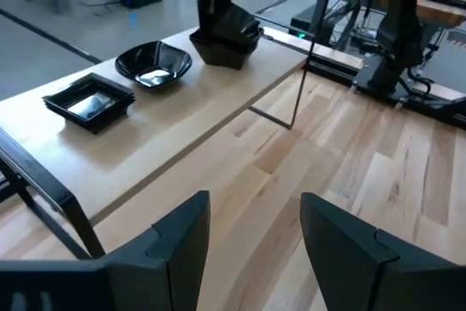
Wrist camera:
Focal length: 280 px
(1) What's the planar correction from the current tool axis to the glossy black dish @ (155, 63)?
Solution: left by 0.113 m; up by 0.047 m
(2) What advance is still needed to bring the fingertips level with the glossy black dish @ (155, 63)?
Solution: 0.281 m
